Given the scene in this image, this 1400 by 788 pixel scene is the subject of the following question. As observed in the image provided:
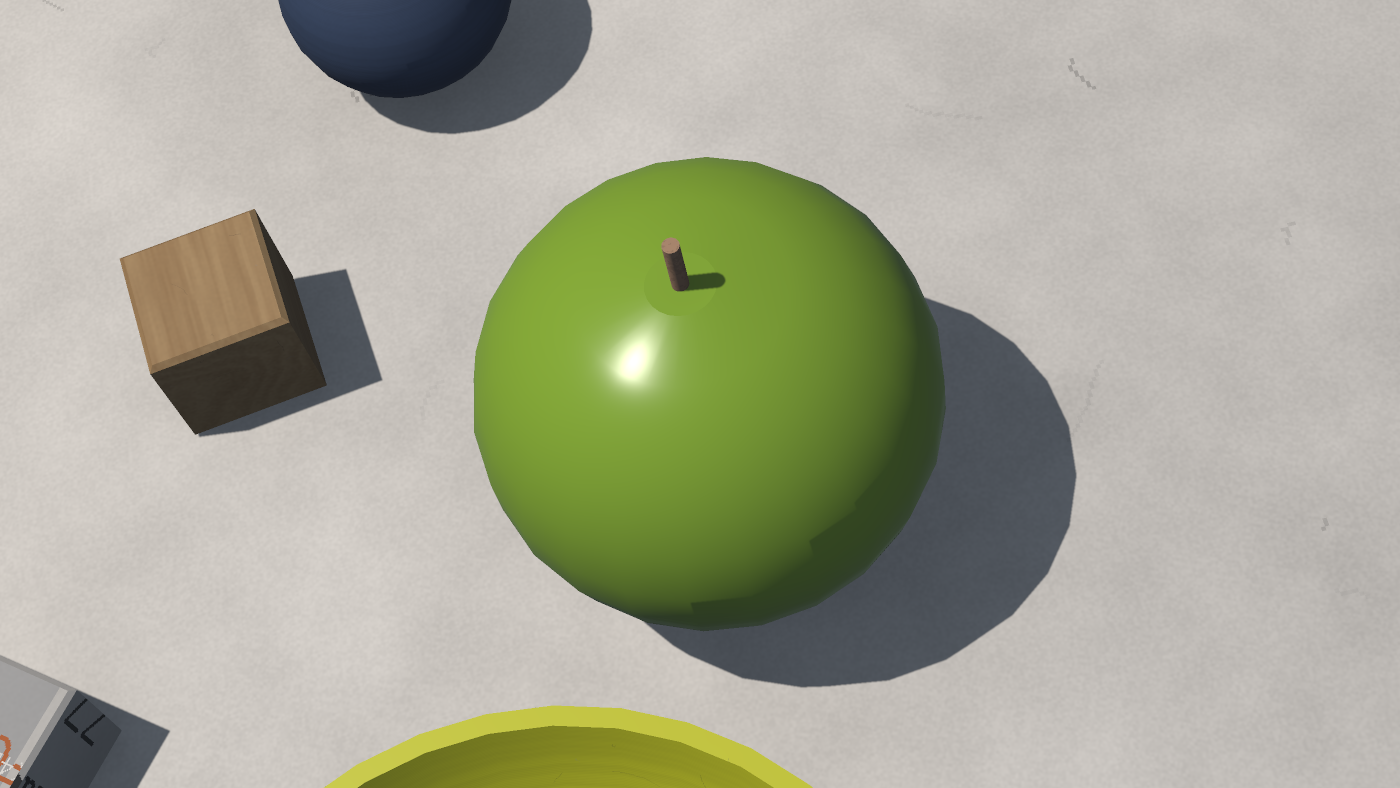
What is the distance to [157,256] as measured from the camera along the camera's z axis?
0.362 m

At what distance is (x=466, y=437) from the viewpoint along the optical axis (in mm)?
366

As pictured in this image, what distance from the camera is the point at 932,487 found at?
1.152 ft

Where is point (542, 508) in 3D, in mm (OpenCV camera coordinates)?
(-22, 16, 306)

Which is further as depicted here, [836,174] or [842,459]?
[836,174]

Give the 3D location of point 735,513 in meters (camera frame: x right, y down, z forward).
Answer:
(0.005, 0.016, 0.295)

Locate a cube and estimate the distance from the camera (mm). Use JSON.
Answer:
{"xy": [222, 322], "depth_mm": 354}

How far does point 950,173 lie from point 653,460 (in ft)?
0.360

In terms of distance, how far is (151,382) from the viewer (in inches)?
14.92

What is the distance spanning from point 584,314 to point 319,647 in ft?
0.285

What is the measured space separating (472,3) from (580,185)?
0.038m

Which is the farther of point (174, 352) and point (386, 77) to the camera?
point (386, 77)

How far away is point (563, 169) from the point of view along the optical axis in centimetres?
38.9

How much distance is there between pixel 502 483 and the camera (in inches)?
12.35

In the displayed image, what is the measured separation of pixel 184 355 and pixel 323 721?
64 mm

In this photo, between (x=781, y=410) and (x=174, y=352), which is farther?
(x=174, y=352)

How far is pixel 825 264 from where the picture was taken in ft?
0.991

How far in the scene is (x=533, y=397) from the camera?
0.302 metres
